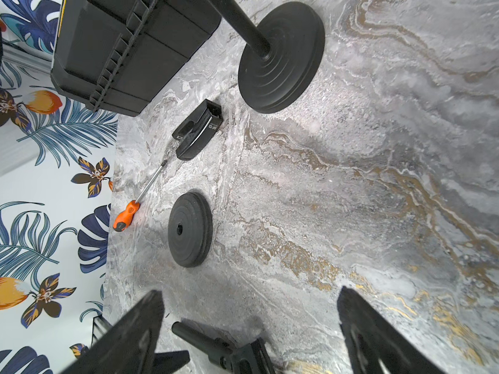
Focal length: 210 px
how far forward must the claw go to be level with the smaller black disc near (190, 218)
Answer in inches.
7.8 inches

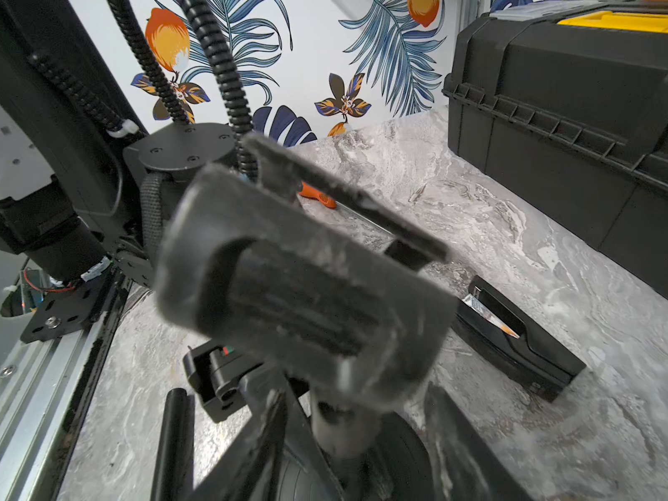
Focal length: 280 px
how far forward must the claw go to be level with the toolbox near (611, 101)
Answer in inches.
8.8 inches

